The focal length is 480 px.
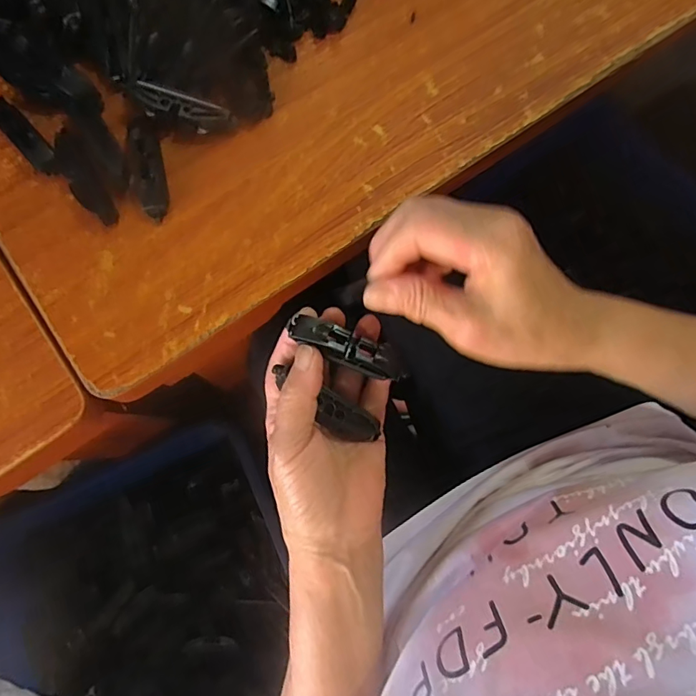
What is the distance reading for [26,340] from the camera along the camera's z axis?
32.7 cm

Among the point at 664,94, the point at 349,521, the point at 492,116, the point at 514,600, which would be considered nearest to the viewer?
the point at 514,600

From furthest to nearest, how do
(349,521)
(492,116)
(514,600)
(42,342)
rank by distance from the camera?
(492,116) > (42,342) > (349,521) > (514,600)

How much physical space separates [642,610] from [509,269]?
0.17 metres

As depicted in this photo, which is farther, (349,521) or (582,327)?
(349,521)

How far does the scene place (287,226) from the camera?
346mm

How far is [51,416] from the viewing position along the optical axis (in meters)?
0.32

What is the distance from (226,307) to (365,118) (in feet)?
0.59

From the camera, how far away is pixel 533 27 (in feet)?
1.25

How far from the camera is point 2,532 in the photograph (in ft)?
1.97

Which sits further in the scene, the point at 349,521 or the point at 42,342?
the point at 42,342

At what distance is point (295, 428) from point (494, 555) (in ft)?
0.45

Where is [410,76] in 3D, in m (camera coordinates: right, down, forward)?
(0.049, -0.212, 0.373)

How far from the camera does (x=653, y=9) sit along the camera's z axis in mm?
381

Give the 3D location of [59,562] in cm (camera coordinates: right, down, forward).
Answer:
(-38.7, 28.7, 64.1)

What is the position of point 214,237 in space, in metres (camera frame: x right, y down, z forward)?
(-0.096, -0.080, 0.343)

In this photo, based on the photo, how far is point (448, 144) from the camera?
359mm

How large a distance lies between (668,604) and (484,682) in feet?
0.29

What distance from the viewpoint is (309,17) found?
378 mm

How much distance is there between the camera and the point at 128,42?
359 millimetres

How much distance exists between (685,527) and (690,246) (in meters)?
0.61

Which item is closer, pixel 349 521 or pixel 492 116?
pixel 349 521

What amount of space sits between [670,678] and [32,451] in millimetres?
360
